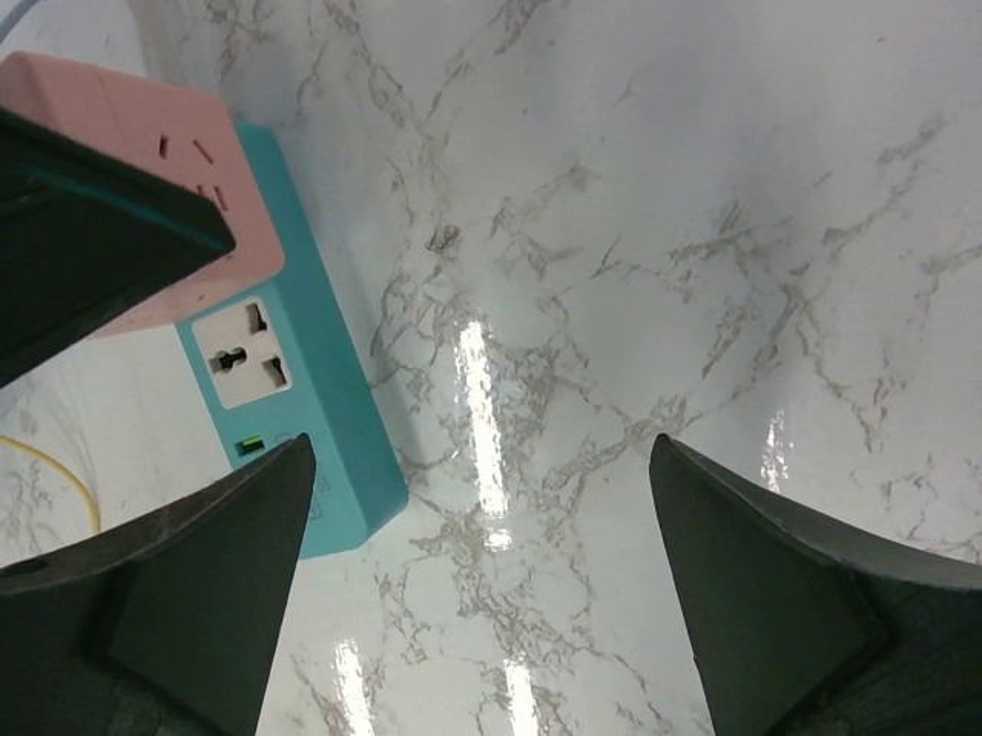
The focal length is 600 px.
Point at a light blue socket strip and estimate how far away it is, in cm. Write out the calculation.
Location: (329, 405)
Endpoints: (194, 373), (343, 318)
Size in pixels = √((343 − 194)² + (373 − 318)²) = 159 px
Real size ≈ 5.7 cm
Depth = focal length × real size ÷ size in pixels = 600 × 5.7 ÷ 159 = 21.5 cm
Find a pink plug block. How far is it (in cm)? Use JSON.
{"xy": [172, 131], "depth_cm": 16.5}
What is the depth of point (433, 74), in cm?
19.9
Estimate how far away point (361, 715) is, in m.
0.268
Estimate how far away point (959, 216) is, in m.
0.161
